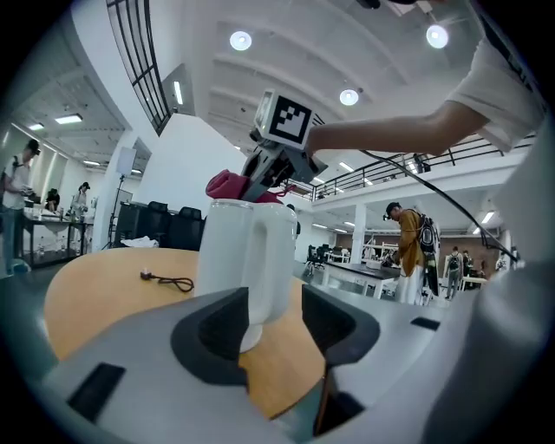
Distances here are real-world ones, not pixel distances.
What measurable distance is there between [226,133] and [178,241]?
24.016 ft

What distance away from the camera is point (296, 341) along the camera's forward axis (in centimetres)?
23.5

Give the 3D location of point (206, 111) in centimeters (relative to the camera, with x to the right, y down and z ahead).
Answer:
(-321.3, -523.0, 458.7)

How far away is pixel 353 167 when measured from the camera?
651.9 cm

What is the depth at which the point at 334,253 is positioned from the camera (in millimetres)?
8096

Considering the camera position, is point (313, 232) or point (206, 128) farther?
point (313, 232)

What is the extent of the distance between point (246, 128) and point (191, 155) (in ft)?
15.474

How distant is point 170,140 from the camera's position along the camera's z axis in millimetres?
2450

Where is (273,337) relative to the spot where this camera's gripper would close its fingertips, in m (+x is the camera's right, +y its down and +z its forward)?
(-0.012, 0.207, 0.129)

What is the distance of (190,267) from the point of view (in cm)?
56.0

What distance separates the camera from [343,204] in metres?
4.502

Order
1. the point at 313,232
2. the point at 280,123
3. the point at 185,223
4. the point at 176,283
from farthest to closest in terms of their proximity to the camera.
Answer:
the point at 313,232 > the point at 185,223 > the point at 176,283 > the point at 280,123

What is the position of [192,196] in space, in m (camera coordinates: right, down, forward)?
(-1.976, -0.627, 2.765)

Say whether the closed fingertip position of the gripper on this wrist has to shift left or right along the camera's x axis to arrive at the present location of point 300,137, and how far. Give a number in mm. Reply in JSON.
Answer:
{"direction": "right", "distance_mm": 28}

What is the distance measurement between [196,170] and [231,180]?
339.9cm

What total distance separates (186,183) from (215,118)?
17.150 feet

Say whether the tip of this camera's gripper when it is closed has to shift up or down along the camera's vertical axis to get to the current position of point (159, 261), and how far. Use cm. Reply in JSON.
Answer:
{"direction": "down", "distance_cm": 13.2}

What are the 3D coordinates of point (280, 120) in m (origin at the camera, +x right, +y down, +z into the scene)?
(0.007, -0.139, 0.150)

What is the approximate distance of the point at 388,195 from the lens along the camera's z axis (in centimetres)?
292.7

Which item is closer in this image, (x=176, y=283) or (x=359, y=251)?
(x=176, y=283)

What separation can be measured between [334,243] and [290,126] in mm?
9782

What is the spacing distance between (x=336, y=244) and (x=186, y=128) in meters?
10.215

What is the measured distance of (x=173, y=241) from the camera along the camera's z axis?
5.528 feet

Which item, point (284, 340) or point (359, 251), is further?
point (359, 251)

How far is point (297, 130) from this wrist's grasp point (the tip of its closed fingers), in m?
0.192

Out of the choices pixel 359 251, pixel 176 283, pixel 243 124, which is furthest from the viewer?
pixel 243 124

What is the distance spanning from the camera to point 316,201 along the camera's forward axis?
5.926 m
